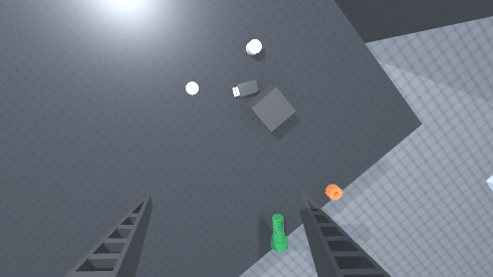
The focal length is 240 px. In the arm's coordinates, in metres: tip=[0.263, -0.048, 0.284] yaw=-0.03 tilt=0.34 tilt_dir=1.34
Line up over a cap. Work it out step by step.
Cap: pixel (253, 47)
Where the gripper would land: (213, 121)
Error right in the picture ≈ 0.061 m
Error up in the picture ≈ 0.114 m
Picture right, in the arm's axes = (cos(yaw), sin(yaw)) = (cos(-0.03), sin(-0.03)) = (1.000, -0.030)
Picture up, in the arm's axes = (-sin(yaw), cos(yaw)) = (0.030, 1.000)
Move = error right * picture right + error up * picture up = 0.061 * (1.000, -0.030) + 0.114 * (0.030, 1.000) = (0.064, 0.112) m
Target = tip + move = (0.263, -0.048) + (0.064, 0.112) = (0.327, 0.064) m
Distance to move = sqrt(0.064^2 + 0.112^2) = 0.129 m
Lined up before moving (within 0.02 m)? 0.129 >= 0.02, so no
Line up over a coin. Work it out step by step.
Coin: pixel (192, 87)
Where the gripper would land: (213, 121)
Error right in the picture ≈ -0.033 m
Error up in the picture ≈ 0.055 m
Picture right, in the arm's axes = (cos(yaw), sin(yaw)) = (cos(-0.03), sin(-0.03)) = (1.000, -0.030)
Picture up, in the arm's axes = (-sin(yaw), cos(yaw)) = (0.030, 1.000)
Move = error right * picture right + error up * picture up = -0.033 * (1.000, -0.030) + 0.055 * (0.030, 1.000) = (-0.031, 0.056) m
Target = tip + move = (0.263, -0.048) + (-0.031, 0.056) = (0.232, 0.008) m
Distance to move = sqrt((-0.031)^2 + 0.056^2) = 0.064 m
Lined up before moving (within 0.02 m)? 0.064 >= 0.02, so no
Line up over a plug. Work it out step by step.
Plug: pixel (246, 88)
Where the gripper would land: (213, 121)
Error right in the picture ≈ 0.052 m
Error up in the picture ≈ 0.053 m
Picture right, in the arm's axes = (cos(yaw), sin(yaw)) = (cos(-0.03), sin(-0.03)) = (1.000, -0.030)
Picture up, in the arm's axes = (-sin(yaw), cos(yaw)) = (0.030, 1.000)
Move = error right * picture right + error up * picture up = 0.052 * (1.000, -0.030) + 0.053 * (0.030, 1.000) = (0.054, 0.051) m
Target = tip + move = (0.263, -0.048) + (0.054, 0.051) = (0.317, 0.003) m
Distance to move = sqrt(0.054^2 + 0.051^2) = 0.074 m
Lined up before moving (within 0.02 m)? 0.074 >= 0.02, so no
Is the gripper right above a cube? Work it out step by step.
Cube: pixel (271, 107)
Where the gripper would land: (213, 121)
Error right in the picture ≈ 0.083 m
Error up in the picture ≈ 0.028 m
Picture right, in the arm's axes = (cos(yaw), sin(yaw)) = (cos(-0.03), sin(-0.03)) = (1.000, -0.030)
Picture up, in the arm's axes = (-sin(yaw), cos(yaw)) = (0.030, 1.000)
Move = error right * picture right + error up * picture up = 0.083 * (1.000, -0.030) + 0.028 * (0.030, 1.000) = (0.084, 0.026) m
Target = tip + move = (0.263, -0.048) + (0.084, 0.026) = (0.347, -0.022) m
Distance to move = sqrt(0.084^2 + 0.026^2) = 0.088 m
Lined up (within 0.02 m)? 0.088 >= 0.02, so no
